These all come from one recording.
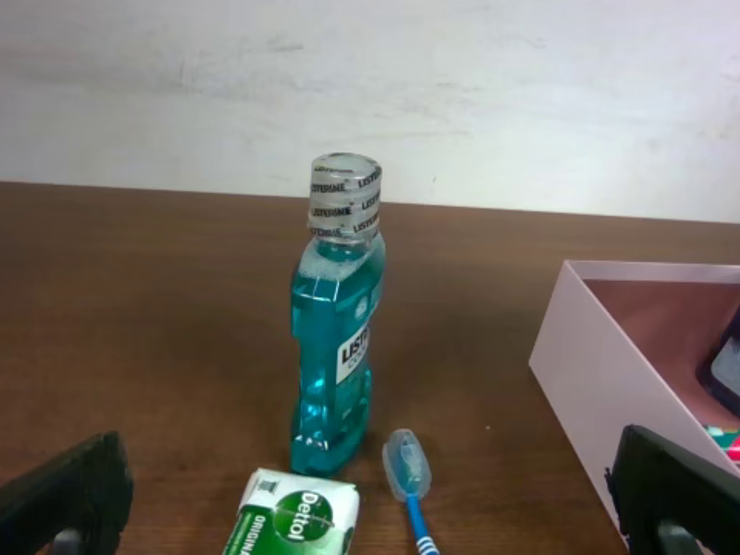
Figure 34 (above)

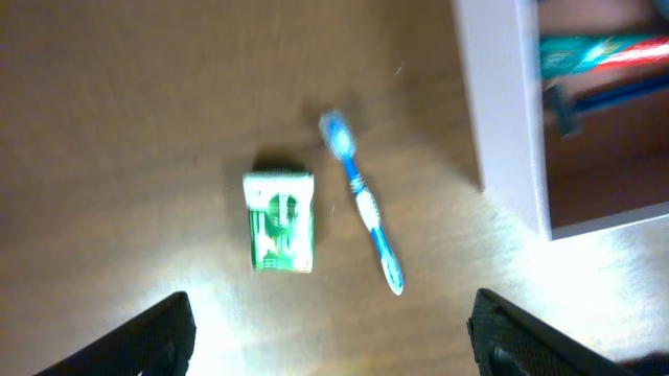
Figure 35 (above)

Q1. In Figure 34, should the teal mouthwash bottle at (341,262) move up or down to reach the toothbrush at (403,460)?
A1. Down

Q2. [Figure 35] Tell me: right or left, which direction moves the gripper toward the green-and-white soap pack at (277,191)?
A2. Left

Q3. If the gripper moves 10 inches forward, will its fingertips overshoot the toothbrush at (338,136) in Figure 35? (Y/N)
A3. Y

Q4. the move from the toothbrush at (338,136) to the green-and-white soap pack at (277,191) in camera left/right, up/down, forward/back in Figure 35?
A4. 1.9 inches left, 1.7 inches down, 0.2 inches forward

